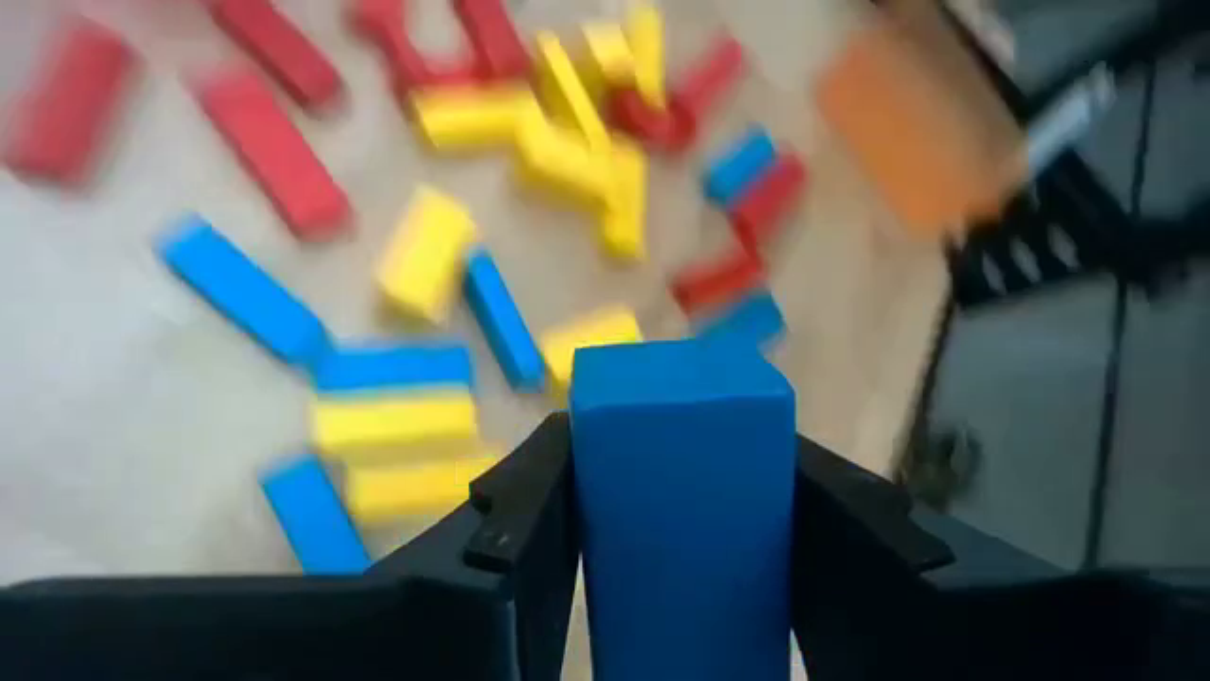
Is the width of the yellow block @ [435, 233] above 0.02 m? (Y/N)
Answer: Y
